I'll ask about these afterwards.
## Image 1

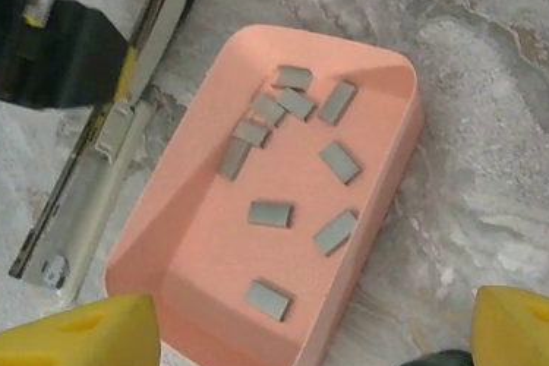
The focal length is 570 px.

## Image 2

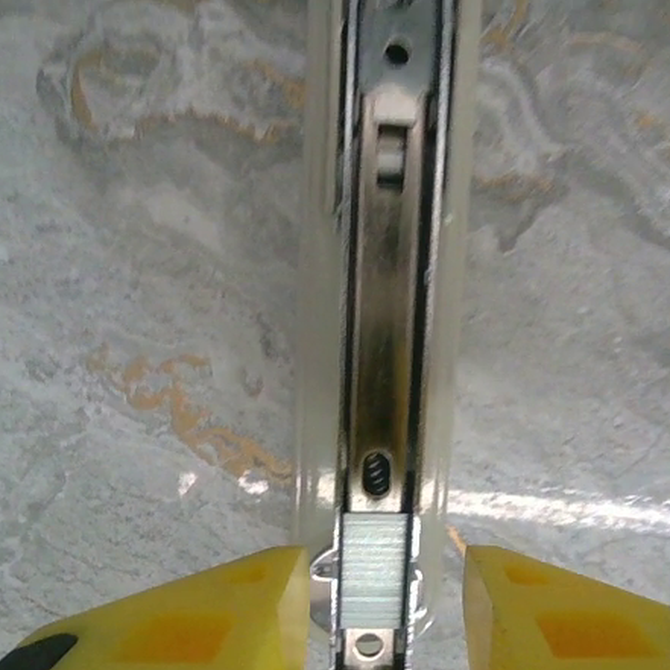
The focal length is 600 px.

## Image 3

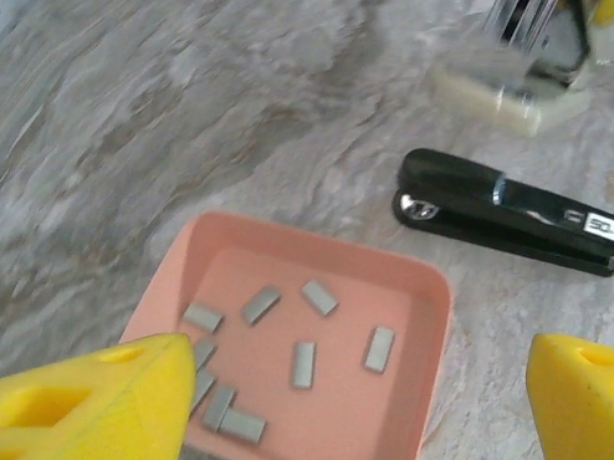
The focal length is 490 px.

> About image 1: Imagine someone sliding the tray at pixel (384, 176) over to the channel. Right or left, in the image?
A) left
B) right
A)
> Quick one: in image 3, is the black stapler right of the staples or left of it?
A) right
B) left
A)
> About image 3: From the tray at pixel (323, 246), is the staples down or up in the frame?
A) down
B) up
A)
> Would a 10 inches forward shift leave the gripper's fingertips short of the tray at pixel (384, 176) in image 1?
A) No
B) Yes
A)
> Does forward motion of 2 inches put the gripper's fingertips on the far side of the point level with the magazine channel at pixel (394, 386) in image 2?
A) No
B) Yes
B)
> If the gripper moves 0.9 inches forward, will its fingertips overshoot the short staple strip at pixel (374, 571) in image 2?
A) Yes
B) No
A)
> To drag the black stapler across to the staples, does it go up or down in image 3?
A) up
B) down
B)
